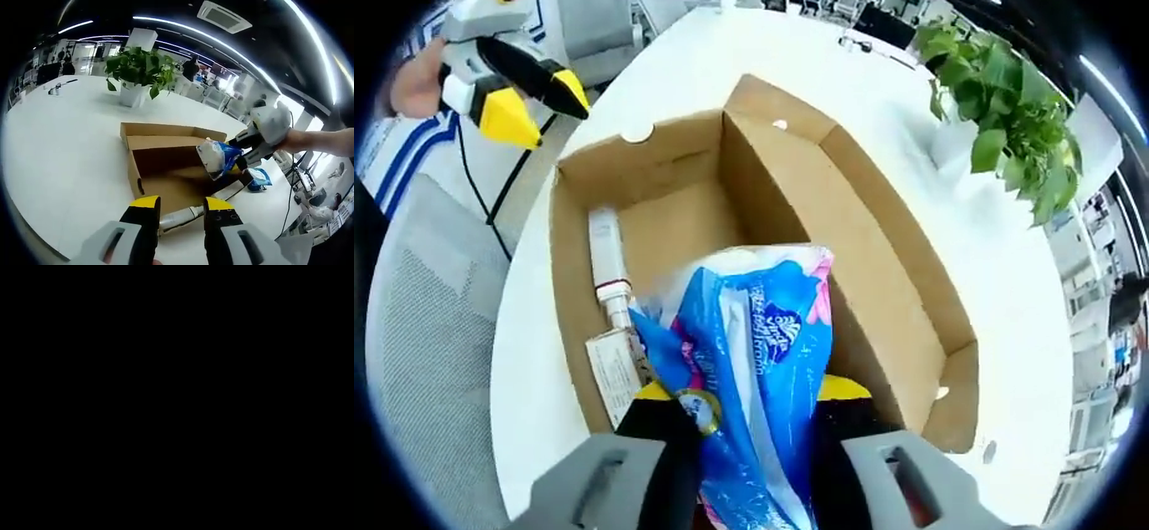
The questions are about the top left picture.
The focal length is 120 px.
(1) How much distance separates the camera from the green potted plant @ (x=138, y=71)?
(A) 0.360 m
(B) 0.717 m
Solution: A
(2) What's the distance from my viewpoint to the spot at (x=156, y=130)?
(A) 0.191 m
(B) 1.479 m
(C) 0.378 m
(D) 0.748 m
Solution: C
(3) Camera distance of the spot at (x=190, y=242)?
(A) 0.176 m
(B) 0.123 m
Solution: A
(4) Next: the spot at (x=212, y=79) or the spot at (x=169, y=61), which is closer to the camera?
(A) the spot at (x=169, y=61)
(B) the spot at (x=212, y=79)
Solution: A
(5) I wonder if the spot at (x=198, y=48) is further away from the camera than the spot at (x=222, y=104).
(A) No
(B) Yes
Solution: B
